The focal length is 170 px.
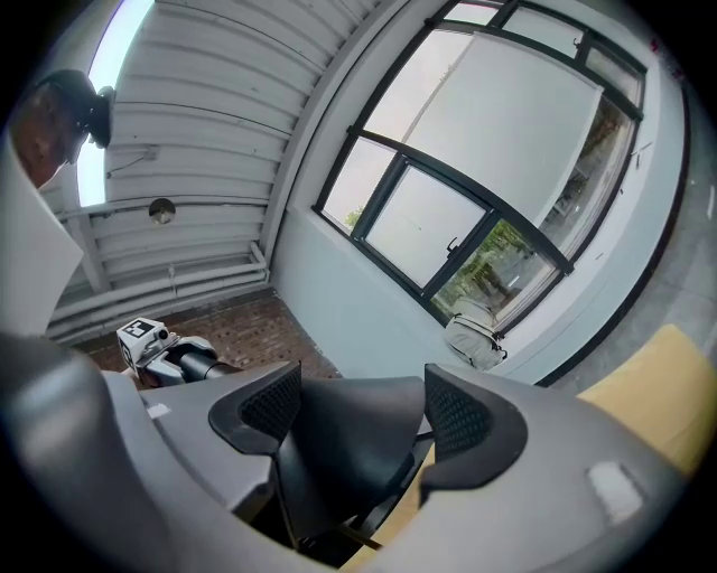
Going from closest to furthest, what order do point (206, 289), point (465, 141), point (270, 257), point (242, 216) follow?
point (465, 141) → point (206, 289) → point (242, 216) → point (270, 257)

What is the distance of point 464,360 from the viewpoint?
99.0cm

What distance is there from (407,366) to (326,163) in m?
2.048

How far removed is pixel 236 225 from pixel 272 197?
1.694 ft

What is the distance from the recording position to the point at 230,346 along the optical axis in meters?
1.336

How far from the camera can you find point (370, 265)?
1.418m

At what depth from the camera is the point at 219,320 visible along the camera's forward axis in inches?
56.81

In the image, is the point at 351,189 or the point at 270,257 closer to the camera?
the point at 351,189

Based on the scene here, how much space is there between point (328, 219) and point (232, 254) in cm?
128.7

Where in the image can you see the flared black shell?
(342, 443)

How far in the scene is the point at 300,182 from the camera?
1.487 m

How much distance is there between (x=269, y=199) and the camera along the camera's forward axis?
1.633 meters

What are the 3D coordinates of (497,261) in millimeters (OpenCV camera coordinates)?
(1002, -160, 1032)

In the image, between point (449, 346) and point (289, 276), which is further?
point (289, 276)

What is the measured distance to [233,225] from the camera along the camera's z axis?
5.101 feet

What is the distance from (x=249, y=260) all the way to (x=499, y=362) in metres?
2.710

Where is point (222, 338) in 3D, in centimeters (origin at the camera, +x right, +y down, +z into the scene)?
(-135.2, 54.3, 134.1)

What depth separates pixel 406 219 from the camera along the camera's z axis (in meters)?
1.304
